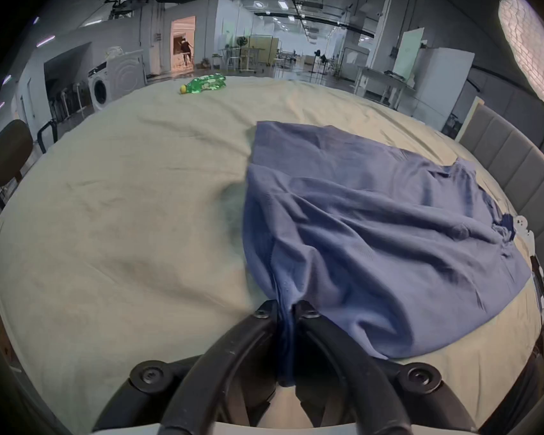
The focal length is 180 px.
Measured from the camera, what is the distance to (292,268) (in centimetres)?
11.6

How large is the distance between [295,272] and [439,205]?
24.9cm

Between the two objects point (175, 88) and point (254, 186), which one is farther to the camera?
point (175, 88)

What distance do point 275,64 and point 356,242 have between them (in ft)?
21.96

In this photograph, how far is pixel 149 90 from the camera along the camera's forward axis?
58.9 cm

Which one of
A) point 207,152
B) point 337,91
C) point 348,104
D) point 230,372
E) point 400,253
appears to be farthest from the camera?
point 337,91

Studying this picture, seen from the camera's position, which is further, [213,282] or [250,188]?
[250,188]

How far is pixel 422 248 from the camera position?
13.1 cm

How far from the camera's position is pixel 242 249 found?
13.4 centimetres

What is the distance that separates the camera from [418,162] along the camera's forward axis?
0.844ft

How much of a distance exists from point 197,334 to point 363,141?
31.7 centimetres

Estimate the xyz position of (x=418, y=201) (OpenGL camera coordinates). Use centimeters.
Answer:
(19.2, 2.3, -18.9)

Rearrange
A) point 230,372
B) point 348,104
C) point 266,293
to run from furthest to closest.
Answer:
point 348,104 → point 266,293 → point 230,372

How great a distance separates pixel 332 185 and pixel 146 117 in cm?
43.3

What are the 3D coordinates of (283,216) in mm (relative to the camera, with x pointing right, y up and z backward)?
(9, 1, -141)

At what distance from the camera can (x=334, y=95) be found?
0.58 m

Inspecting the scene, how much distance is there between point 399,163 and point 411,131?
1.285 feet

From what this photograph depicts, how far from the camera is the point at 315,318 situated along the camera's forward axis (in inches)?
3.08

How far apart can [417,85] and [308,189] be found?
13.730 feet

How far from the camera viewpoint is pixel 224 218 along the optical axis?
15.2cm

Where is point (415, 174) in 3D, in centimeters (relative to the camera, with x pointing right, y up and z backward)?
(23.0, 7.2, -23.0)

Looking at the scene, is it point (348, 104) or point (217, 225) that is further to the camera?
point (348, 104)

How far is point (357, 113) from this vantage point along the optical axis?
17.24 inches
